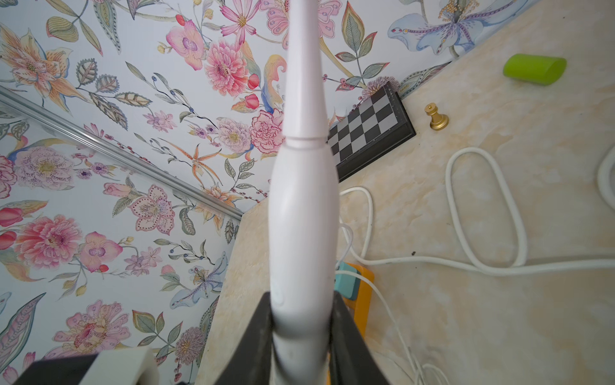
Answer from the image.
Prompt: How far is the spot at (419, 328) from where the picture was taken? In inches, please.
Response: approximately 10.7in

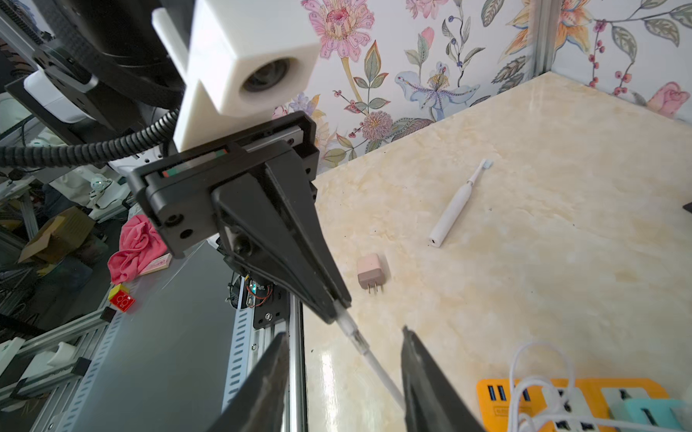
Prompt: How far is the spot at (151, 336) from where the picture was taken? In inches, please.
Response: approximately 22.5in

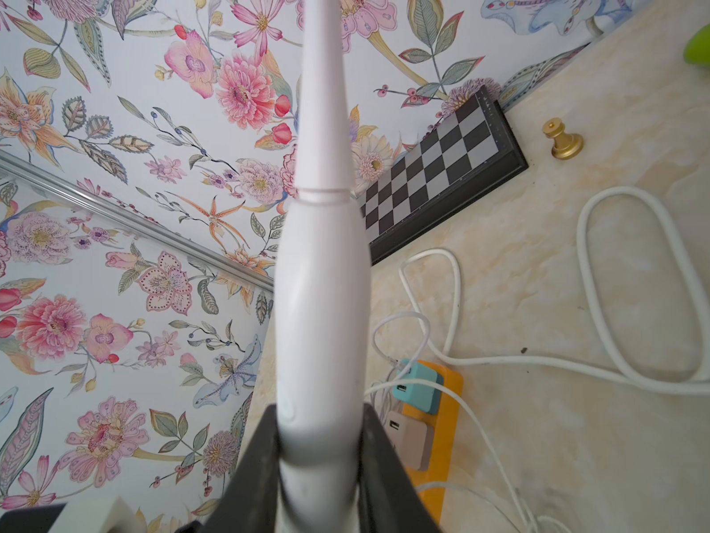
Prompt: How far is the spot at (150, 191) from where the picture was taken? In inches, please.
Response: approximately 26.8in

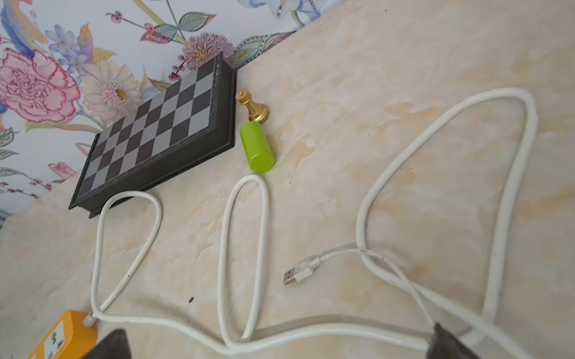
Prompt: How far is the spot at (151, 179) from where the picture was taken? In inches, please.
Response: approximately 18.5in

